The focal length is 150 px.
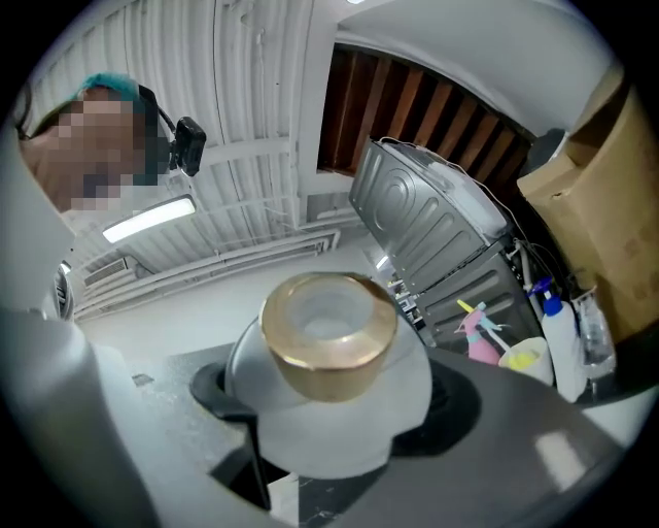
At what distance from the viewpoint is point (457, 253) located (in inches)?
20.66

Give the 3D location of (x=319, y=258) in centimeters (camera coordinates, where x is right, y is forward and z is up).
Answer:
(-20.6, 267.6, 8.1)

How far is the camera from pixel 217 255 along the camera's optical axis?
1.794m

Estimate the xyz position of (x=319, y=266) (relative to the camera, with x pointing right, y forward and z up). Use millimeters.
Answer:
(-198, 2579, -60)

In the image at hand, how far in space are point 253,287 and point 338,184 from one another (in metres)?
1.884

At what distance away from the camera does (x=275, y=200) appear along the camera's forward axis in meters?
1.929

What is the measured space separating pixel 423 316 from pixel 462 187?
667 mm

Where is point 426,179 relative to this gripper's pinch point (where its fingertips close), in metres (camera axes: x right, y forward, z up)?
(0.428, 0.468, 0.420)

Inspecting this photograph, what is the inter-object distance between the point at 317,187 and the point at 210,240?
1.735 meters

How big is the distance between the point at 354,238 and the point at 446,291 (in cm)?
253.1

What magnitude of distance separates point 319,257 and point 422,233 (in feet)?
6.953

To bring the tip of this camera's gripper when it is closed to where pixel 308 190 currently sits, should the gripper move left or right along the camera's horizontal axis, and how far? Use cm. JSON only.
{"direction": "left", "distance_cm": 26.9}

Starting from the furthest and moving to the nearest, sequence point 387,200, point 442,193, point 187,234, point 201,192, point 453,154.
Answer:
point 187,234 → point 201,192 → point 453,154 → point 387,200 → point 442,193

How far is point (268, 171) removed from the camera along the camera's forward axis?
158.2 centimetres

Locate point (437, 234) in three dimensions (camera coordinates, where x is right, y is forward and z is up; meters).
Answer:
(0.461, 0.596, 0.124)

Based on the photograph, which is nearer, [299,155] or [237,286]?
[299,155]

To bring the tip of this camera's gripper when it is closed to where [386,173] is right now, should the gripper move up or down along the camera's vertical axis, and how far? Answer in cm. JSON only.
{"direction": "up", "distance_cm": 54.0}

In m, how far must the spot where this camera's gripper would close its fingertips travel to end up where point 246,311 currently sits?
2.297

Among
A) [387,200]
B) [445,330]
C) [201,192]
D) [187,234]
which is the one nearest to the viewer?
[445,330]

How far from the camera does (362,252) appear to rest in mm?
2897

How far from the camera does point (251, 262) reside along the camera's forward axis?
2194 millimetres

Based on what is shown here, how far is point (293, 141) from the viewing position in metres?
1.203

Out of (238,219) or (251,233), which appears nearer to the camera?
(238,219)

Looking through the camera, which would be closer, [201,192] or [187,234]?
[201,192]

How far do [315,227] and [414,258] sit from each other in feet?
5.931

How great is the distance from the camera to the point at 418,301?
30.68 inches

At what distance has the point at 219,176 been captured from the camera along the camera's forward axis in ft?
4.454
